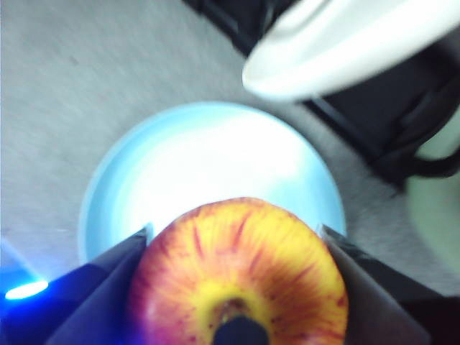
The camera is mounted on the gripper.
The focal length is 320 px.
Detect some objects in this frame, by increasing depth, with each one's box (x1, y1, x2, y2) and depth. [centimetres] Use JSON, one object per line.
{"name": "pale green cup", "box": [407, 108, 460, 275], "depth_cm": 26.5}
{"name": "light blue plate", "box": [79, 103, 346, 262], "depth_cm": 27.0}

